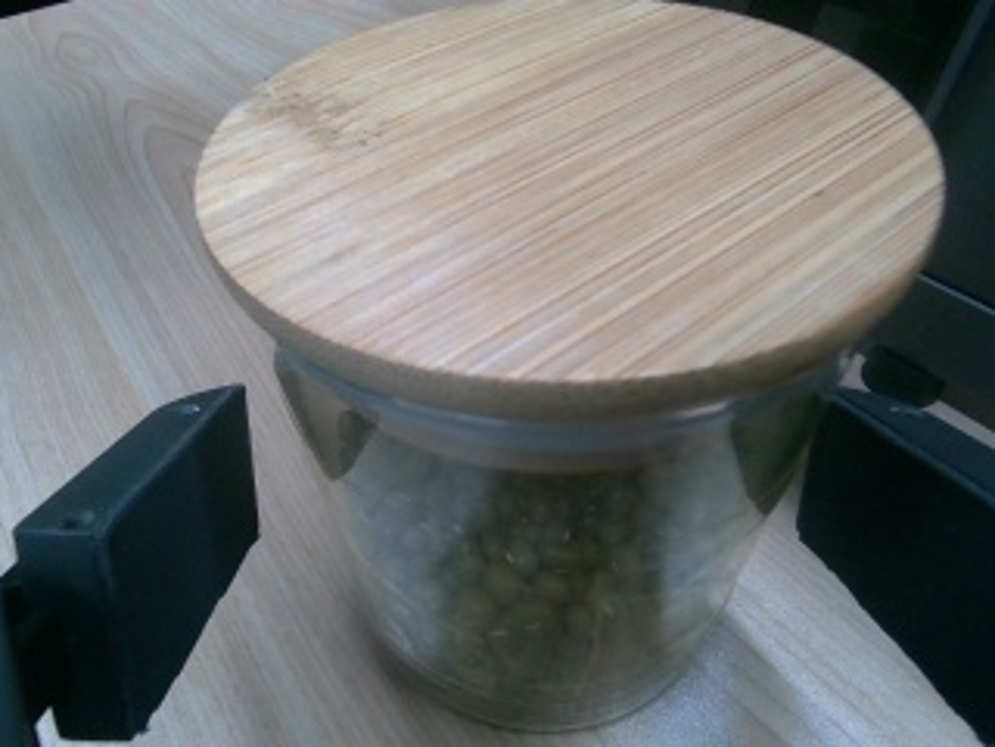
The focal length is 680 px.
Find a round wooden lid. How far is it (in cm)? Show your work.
Location: (567, 210)
Edges: (197, 210), (940, 210)
Span in pixels = 940 − 197 = 743 px
Actual span ≈ 7.0 cm
Depth = focal length × actual span / span in pixels = 680 × 7.0 / 743 = 6.4 cm
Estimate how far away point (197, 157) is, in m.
0.257
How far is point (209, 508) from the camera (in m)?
0.081
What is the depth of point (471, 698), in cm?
11.3
